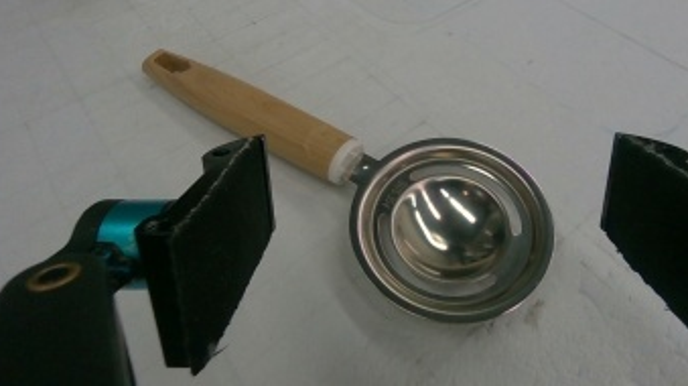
Q: Kindly provide the distance between the light wooden handle at (234, 104) and the round shiny bowl at (449, 214).
A) 0.214 m
B) 0.100 m
A: B) 0.100 m
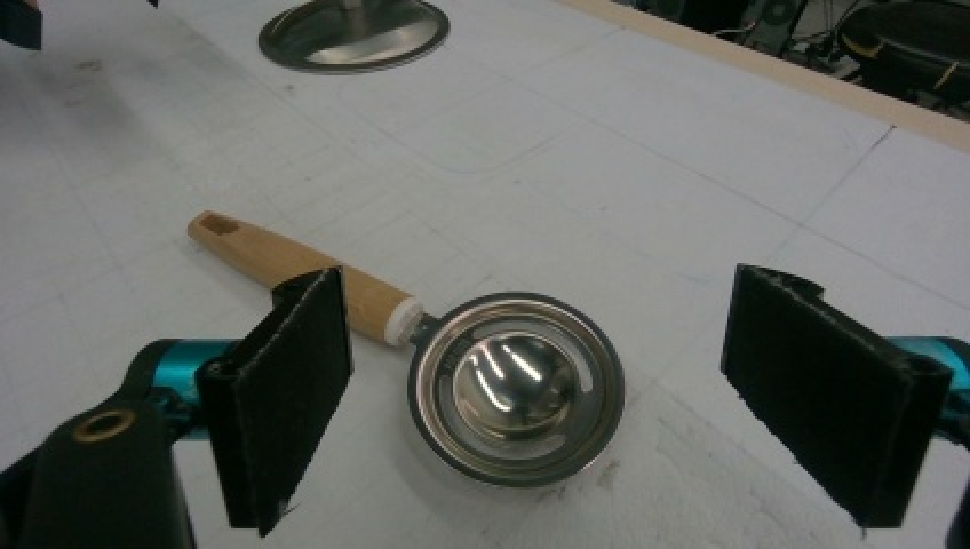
Q: Kindly provide the distance between the light wooden handle at (261, 252) and the round shiny bowl at (515, 371).
A) 0.113 m
B) 0.928 m
C) 0.229 m
D) 0.461 m
A: A) 0.113 m
